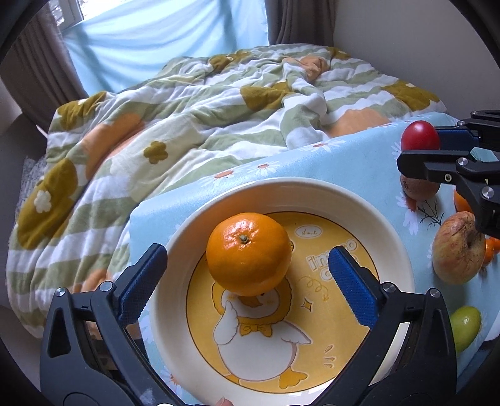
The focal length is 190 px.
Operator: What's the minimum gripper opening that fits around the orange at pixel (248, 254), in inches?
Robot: 2.2 in
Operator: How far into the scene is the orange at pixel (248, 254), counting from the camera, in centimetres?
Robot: 10.9 cm
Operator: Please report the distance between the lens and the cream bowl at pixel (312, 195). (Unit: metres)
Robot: 0.154 m
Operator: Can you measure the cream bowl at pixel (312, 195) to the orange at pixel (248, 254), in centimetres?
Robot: 7.7 cm
